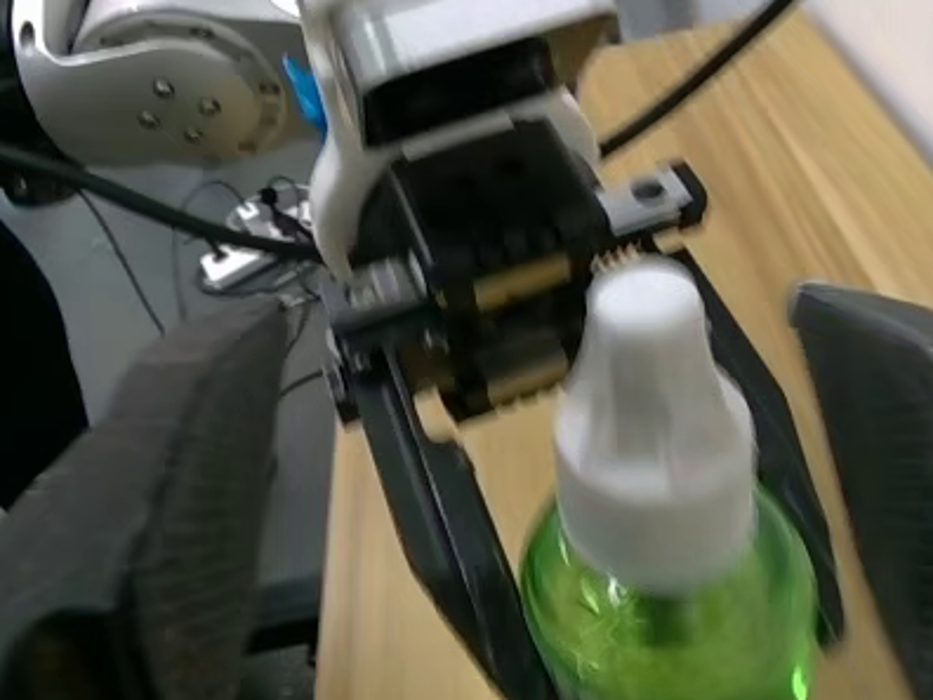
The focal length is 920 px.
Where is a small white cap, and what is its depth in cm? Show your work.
Position in the image: (651, 425)
Endpoints: (557, 426), (750, 426)
Span in the image = 750 - 557 = 193 px
True span ≈ 2.4 cm
Depth = focal length · true span / span in the image = 920 · 2.4 / 193 = 11.4 cm
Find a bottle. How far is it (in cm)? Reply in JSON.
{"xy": [667, 585], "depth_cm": 11.9}
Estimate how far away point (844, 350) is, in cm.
9.2
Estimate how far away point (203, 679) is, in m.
0.074
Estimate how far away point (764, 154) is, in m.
0.495
